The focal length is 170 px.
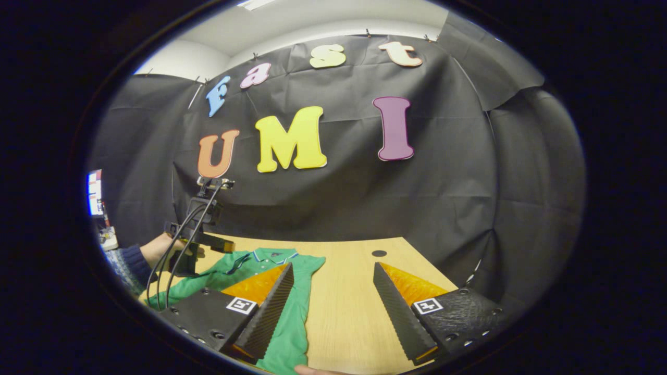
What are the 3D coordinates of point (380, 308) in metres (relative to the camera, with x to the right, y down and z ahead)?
(0.095, 0.280, 0.261)

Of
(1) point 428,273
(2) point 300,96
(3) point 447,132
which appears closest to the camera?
(1) point 428,273

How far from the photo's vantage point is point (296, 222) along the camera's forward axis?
707mm

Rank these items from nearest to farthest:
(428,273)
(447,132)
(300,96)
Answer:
(428,273), (447,132), (300,96)

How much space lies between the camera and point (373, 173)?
2.066 feet

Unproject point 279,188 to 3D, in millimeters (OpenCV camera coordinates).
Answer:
(-240, -15, 688)

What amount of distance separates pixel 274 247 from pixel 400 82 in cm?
97.7

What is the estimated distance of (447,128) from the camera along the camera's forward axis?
52.1 centimetres

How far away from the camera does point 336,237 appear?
695 millimetres

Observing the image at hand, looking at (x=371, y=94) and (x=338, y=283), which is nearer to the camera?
(x=338, y=283)

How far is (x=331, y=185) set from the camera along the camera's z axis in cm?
66.0

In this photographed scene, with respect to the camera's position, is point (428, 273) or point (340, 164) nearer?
point (428, 273)

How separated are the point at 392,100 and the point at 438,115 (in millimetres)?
207

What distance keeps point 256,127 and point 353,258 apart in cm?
77.4

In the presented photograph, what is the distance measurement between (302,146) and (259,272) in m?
0.56

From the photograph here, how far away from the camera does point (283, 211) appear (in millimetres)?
699

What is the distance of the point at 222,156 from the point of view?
72.9 cm

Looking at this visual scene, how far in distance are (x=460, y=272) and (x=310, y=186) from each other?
82.7cm

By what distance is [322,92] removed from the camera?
0.64m

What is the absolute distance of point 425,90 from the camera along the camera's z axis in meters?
0.52

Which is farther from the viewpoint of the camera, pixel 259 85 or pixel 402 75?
pixel 259 85

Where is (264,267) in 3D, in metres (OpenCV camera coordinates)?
(-0.220, 0.267, 0.433)

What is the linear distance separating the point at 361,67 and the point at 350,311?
1026 millimetres
